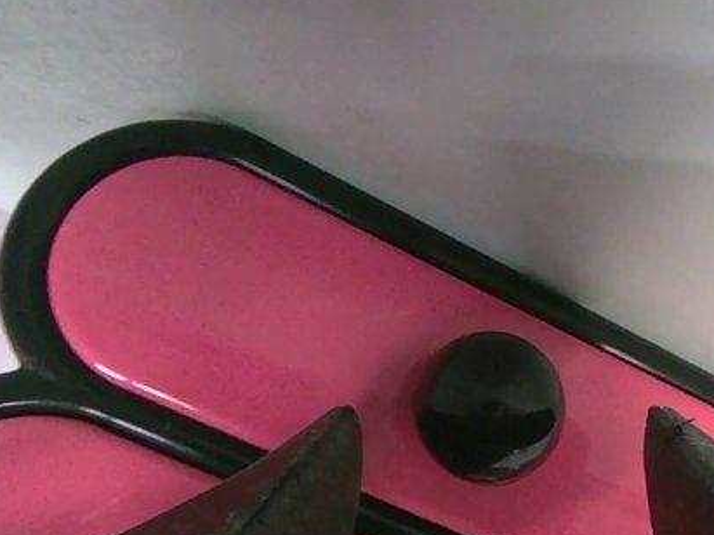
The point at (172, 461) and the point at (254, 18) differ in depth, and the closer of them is the point at (254, 18).
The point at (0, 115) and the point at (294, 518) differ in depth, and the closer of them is the point at (294, 518).
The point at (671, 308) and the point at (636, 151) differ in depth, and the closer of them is the point at (636, 151).
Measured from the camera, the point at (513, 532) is 15.7 cm away.
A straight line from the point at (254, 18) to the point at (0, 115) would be 16.3 cm long.
